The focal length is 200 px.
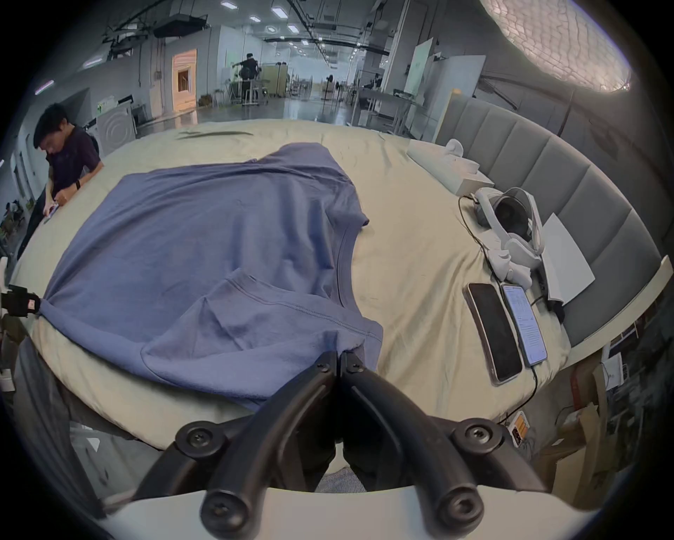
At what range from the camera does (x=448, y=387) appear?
178 millimetres

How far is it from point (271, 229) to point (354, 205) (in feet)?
0.479

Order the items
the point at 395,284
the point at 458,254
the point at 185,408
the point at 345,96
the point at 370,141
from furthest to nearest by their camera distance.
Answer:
1. the point at 345,96
2. the point at 370,141
3. the point at 458,254
4. the point at 395,284
5. the point at 185,408

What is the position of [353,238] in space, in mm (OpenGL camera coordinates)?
(25, 47, -290)

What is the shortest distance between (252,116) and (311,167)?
12.868 ft

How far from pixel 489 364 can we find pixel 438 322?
10.2 cm

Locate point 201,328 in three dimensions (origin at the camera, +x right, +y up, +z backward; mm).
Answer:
(-140, -60, -171)

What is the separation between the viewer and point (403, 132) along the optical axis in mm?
3208

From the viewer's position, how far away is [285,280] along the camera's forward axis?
0.744ft

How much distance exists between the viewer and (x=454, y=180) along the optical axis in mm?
493

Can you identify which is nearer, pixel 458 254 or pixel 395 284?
pixel 395 284

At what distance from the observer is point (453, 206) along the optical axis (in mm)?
448

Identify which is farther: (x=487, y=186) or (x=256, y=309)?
(x=487, y=186)

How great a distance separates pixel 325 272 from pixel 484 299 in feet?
0.835

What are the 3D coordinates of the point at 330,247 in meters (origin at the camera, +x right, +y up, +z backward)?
(-0.009, 0.030, -0.262)

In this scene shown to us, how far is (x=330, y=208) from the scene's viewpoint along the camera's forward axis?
31.4 centimetres

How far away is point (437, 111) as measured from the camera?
2196mm

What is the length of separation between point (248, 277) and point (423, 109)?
4115mm

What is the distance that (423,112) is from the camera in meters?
2.648

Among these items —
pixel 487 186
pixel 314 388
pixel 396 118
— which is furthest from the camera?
pixel 396 118

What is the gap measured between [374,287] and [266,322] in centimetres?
13.7

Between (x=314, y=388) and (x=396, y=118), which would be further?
(x=396, y=118)

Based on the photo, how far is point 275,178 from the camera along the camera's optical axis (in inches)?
14.12
